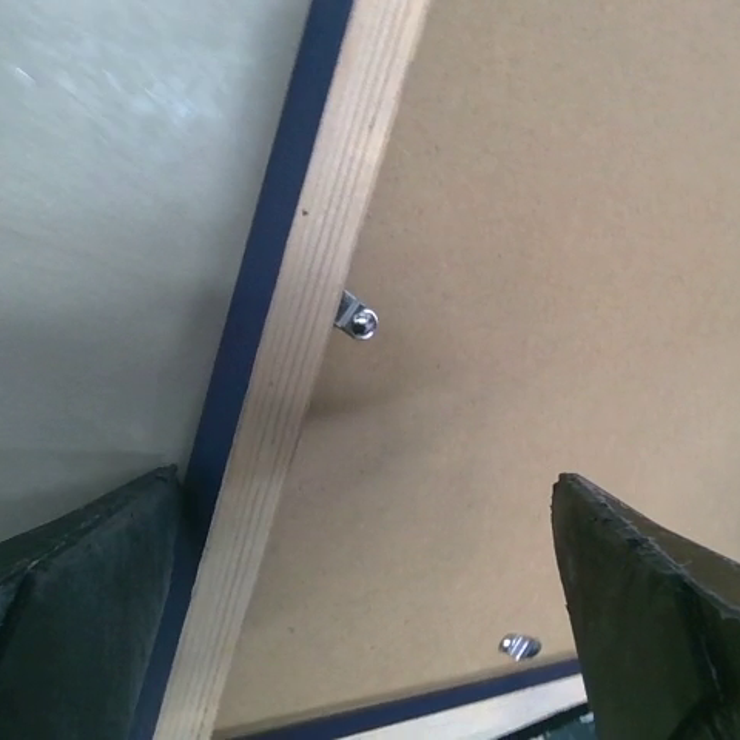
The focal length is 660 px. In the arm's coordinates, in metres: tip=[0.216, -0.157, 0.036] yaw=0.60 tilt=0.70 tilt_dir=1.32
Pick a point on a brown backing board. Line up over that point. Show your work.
Brown backing board: pixel (671, 170)
Where the gripper would land: (320, 442)
Gap right in the image: about 0.122 m
Gap up in the image: about 0.060 m
Image right, in the arm's axes = (cos(yaw), sin(yaw)) = (cos(0.60), sin(0.60)) = (0.825, 0.565)
Image up, in the arm's axes = (-sin(yaw), cos(yaw)) = (-0.565, 0.825)
Move = gap right * image right + gap up * image up = 0.122 * (0.825, 0.565) + 0.060 * (-0.565, 0.825) = (0.067, 0.118) m
Target = tip + move = (0.216, -0.157) + (0.067, 0.118) = (0.283, -0.039) m
Length of the move = sqrt(0.067^2 + 0.118^2) = 0.136 m
Lined up to begin with (within 0.02 m)? 0.136 >= 0.02, so no
